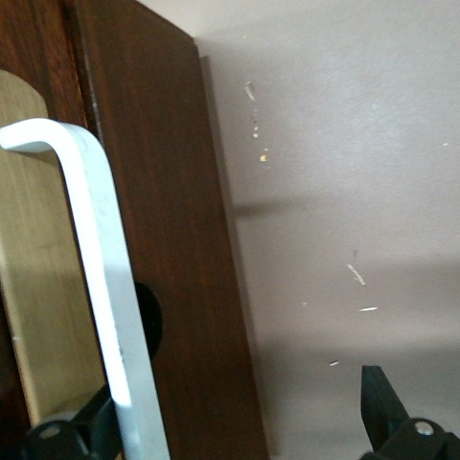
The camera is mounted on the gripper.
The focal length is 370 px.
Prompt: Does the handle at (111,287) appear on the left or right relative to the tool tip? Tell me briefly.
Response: In this image, the handle at (111,287) sits on the gripper's left.

